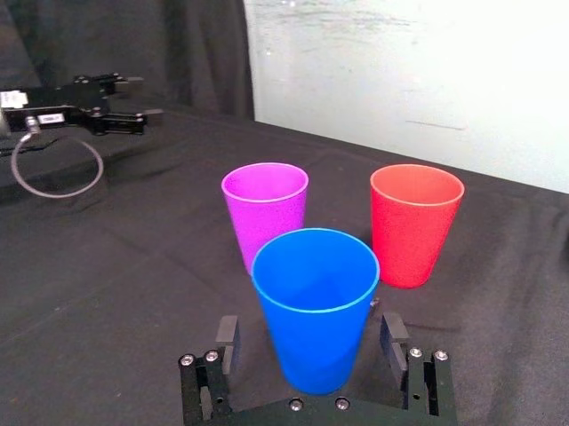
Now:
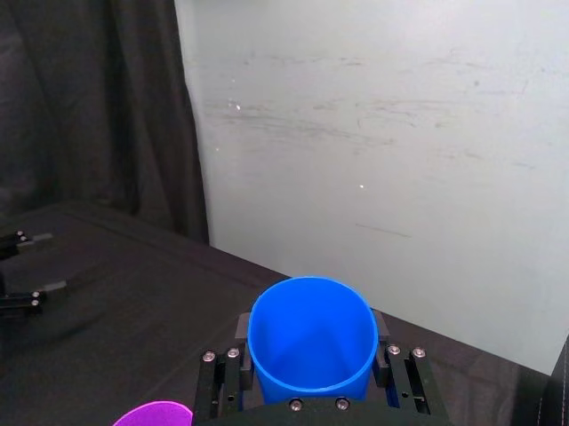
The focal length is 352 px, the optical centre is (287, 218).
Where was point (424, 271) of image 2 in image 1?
[474, 165]
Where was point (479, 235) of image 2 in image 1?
[537, 121]
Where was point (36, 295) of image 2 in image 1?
[139, 115]
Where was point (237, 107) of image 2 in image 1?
[292, 4]
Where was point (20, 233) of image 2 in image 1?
[116, 74]
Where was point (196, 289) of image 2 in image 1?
[263, 148]
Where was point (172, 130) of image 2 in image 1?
[225, 30]
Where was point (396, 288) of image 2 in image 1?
hidden
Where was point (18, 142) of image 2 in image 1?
[86, 30]
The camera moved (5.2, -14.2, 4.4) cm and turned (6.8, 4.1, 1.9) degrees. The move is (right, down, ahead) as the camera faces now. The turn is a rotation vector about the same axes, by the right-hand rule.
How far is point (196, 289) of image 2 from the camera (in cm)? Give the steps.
Match in image 1: (263, 148)
Lens distortion: small
Corrected for the turn = (263, 148) rotated by (-6.8, -4.1, -1.9) degrees = (236, 192)
Disparity in y = 192 - 289 = -97 px
Pixels from centre = 192 - 218 = -26 px
Depth = (focal length * move down - pixels from centre * move ahead) / disparity = (352 * (-14.2) - (-26) * 4.4) / (-97) = (-4998.4 - (-114.4)) / (-97) = -4884 / (-97) = 50.4 cm
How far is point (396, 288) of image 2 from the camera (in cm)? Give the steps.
Match in image 1: hidden, so can't triangulate
Depth by eye: about 76.4 cm
